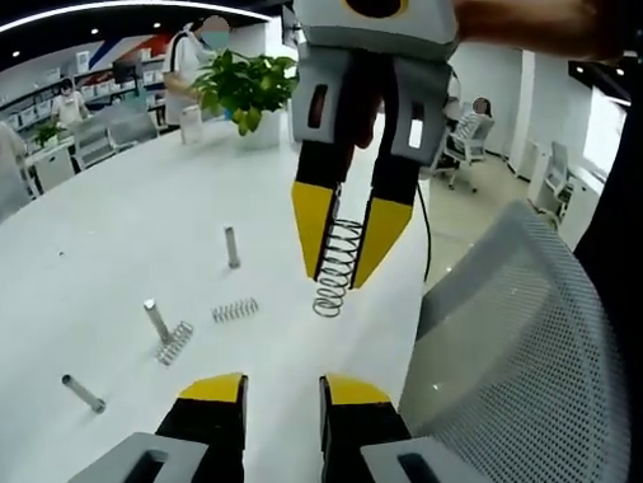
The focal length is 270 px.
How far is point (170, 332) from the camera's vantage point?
247 mm

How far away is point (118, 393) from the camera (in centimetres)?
17.4

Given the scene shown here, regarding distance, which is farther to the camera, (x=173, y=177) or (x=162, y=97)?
(x=162, y=97)

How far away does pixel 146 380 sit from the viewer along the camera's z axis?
195mm

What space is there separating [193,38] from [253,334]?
5.440ft

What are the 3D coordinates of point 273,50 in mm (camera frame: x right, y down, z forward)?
(-910, -4285, 4833)

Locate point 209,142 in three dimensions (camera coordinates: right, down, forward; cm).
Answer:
(-40.7, -37.2, 88.9)

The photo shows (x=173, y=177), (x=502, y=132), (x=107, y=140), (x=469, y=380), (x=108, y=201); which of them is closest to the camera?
(x=469, y=380)

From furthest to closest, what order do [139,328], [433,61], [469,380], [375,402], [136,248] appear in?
[136,248], [139,328], [469,380], [433,61], [375,402]

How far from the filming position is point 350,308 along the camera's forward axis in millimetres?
301

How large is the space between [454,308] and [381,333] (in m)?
0.097

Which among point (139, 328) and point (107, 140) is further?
point (107, 140)

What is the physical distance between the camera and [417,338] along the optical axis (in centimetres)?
32.4

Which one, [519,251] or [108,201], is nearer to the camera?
[519,251]

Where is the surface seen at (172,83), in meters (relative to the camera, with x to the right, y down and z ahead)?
(-0.785, -0.891, 1.125)

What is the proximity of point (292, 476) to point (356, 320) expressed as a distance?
17.5 cm

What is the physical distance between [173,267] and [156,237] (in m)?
0.100

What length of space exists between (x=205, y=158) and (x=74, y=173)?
2.424m

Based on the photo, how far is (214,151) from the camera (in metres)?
0.785

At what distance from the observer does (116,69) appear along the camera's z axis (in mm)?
2392

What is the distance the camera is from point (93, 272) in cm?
30.3

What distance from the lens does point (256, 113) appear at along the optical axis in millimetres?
705

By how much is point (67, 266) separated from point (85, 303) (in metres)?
0.130
